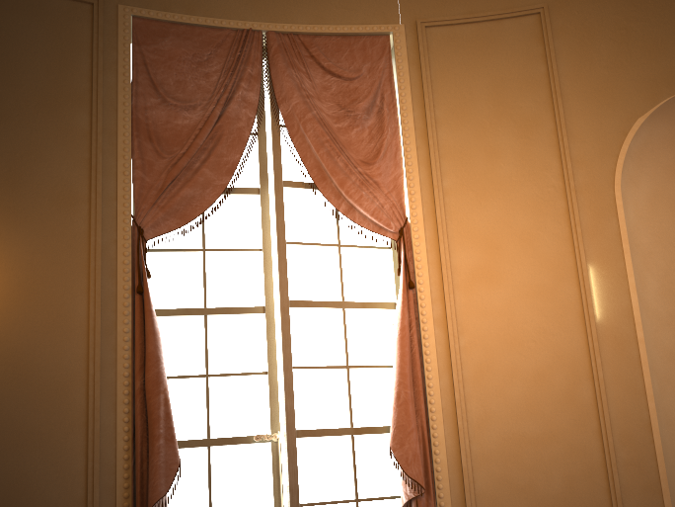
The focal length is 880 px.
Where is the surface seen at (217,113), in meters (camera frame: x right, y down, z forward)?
(-0.57, -0.67, 4.33)

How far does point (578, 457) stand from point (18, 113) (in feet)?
9.61

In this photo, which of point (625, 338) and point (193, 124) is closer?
point (625, 338)

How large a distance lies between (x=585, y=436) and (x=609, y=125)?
5.08 feet

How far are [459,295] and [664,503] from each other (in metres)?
1.33

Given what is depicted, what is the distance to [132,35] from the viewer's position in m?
4.41

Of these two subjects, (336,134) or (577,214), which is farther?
(336,134)

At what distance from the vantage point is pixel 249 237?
445 cm

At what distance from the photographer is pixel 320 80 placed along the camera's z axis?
458 centimetres

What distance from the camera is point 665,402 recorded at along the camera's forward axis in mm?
4002

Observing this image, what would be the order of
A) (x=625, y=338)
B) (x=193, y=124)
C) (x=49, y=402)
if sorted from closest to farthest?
(x=49, y=402)
(x=625, y=338)
(x=193, y=124)

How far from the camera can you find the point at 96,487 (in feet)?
12.0

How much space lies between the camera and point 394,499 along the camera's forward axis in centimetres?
413

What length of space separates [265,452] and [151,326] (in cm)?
81

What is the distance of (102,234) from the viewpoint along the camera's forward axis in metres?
4.04

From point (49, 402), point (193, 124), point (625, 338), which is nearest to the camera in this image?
point (49, 402)

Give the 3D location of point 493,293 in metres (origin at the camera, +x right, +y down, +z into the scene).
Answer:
(0.76, 0.19, 4.18)

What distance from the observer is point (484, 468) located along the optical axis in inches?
155

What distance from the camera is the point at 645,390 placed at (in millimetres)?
3875

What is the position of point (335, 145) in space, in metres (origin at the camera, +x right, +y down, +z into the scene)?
(-0.01, -0.54, 4.44)

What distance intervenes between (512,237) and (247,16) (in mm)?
1774

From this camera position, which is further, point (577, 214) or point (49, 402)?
point (577, 214)

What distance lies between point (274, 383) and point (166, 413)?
0.62 metres
